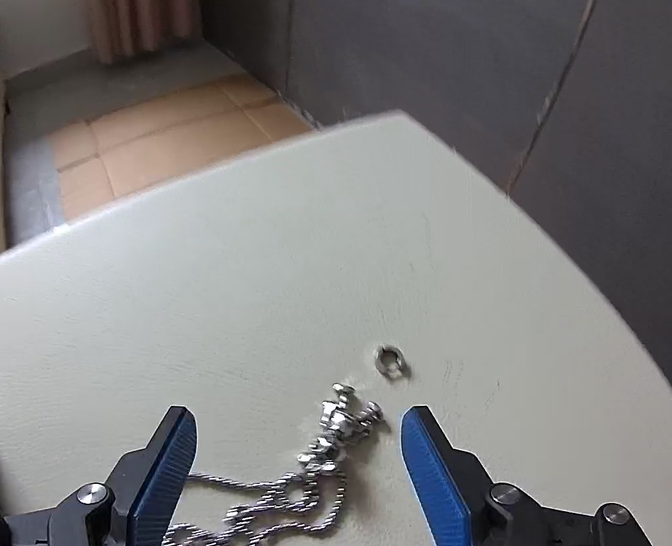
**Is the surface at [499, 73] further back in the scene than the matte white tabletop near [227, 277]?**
Yep

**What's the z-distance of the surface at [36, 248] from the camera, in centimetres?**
18.8 centimetres

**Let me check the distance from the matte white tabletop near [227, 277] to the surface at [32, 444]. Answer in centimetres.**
12.3 centimetres

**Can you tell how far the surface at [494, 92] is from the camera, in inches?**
23.1 inches

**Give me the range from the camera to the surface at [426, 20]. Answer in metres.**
0.622 metres

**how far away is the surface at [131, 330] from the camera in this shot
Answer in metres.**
0.169 metres

